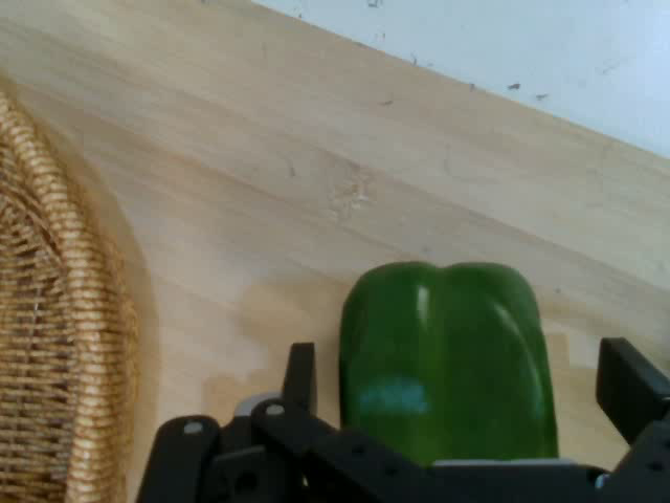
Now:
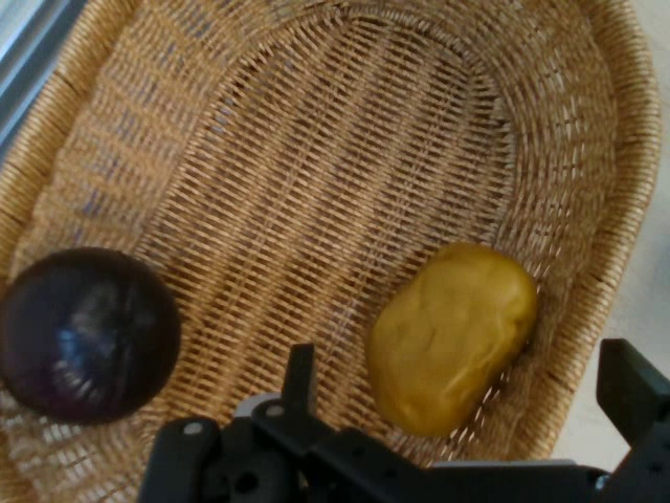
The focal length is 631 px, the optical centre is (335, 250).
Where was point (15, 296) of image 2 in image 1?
out of view
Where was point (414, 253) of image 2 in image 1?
out of view
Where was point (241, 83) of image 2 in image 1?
out of view
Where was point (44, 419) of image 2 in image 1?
out of view
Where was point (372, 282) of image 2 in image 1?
out of view
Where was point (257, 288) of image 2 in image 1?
out of view
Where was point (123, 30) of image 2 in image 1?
out of view
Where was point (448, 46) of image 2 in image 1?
out of view
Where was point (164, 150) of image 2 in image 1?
out of view
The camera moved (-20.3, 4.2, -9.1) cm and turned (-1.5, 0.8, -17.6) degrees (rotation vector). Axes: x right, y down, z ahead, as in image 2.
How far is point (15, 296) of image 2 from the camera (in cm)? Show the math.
Match in image 1: out of view, so can't triangulate
Depth by eye ≈ 27.0 cm
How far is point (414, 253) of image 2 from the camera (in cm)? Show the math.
Match in image 1: out of view, so can't triangulate
Depth by eye ≈ 33.1 cm
